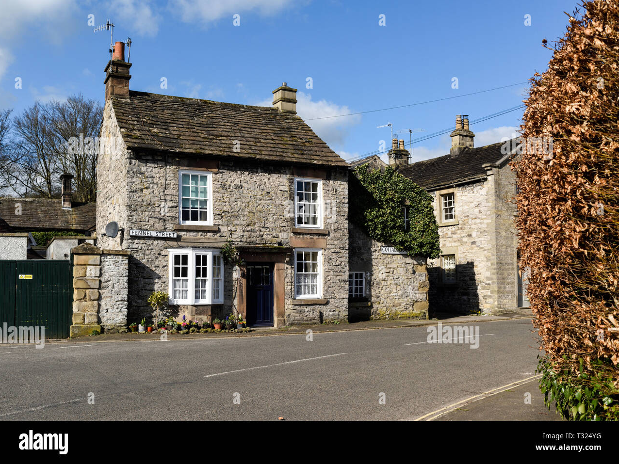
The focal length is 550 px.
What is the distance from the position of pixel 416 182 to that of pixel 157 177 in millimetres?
17100

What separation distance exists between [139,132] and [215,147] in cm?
263

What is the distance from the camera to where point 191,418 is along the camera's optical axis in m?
6.82

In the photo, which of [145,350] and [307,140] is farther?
[307,140]

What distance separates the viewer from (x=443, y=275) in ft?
94.7

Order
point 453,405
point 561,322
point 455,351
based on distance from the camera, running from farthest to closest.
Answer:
point 455,351 → point 453,405 → point 561,322

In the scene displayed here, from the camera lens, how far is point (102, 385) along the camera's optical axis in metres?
9.03

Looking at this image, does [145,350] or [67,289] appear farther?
[67,289]

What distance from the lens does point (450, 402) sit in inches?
310

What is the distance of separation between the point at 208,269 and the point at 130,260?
102 inches

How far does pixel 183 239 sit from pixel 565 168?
15.1 m

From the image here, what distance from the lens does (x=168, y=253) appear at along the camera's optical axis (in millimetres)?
18536

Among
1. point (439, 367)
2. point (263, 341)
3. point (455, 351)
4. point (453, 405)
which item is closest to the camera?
point (453, 405)

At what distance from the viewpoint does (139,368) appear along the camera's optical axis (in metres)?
10.7

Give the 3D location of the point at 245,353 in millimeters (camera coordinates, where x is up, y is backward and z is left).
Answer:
(-2868, -12853, 1502)

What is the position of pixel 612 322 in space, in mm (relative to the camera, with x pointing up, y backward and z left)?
(-801, -4814, -2675)

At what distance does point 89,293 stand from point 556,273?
47.7 feet

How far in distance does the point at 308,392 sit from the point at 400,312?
1510 centimetres

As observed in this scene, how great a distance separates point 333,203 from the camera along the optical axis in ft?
69.9

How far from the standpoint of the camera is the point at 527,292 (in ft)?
21.5

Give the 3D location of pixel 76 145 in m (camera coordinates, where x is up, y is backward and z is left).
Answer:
(6.89, -43.27, 18.44)

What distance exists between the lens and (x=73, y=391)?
8519 millimetres

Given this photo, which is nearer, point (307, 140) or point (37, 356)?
point (37, 356)
